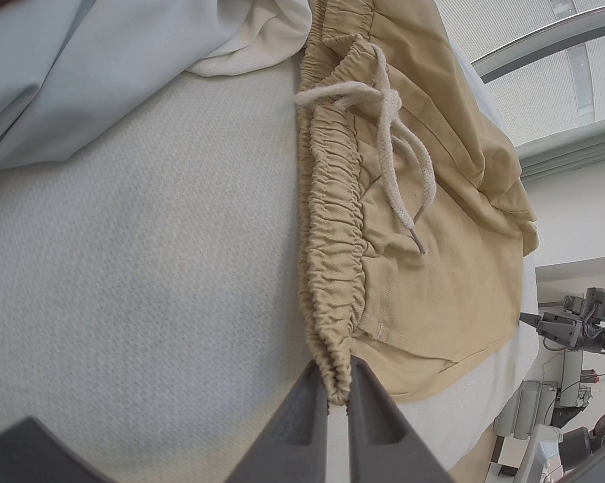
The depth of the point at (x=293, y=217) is 10.0 cm.
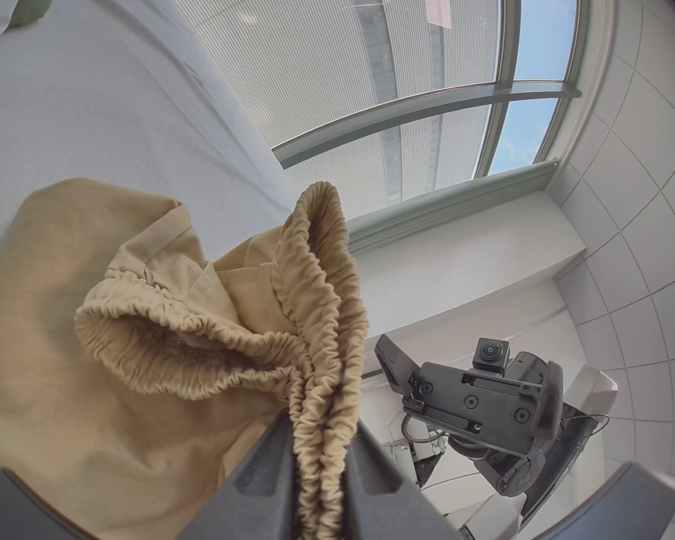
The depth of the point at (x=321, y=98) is 107.8 cm.
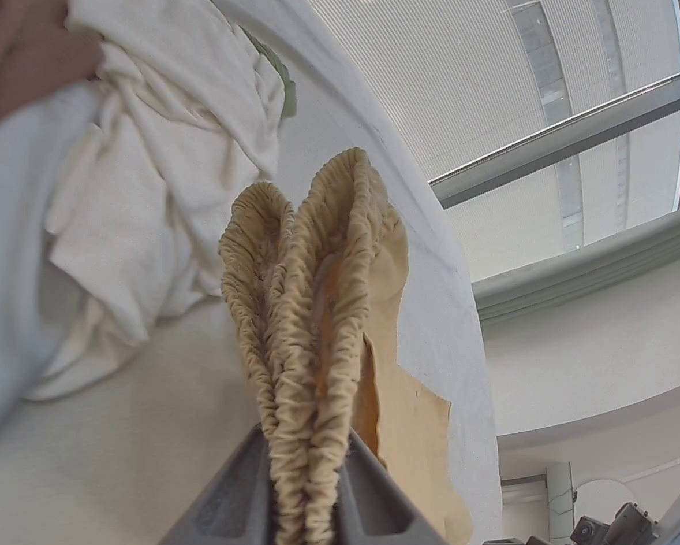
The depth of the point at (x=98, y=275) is 9.0 cm.
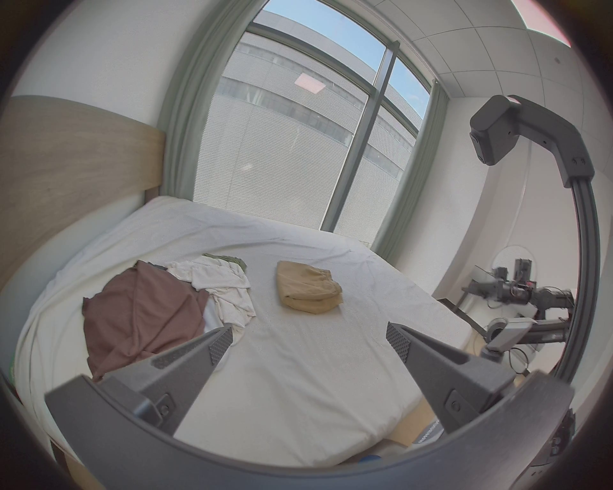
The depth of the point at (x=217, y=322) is 34.3 cm.
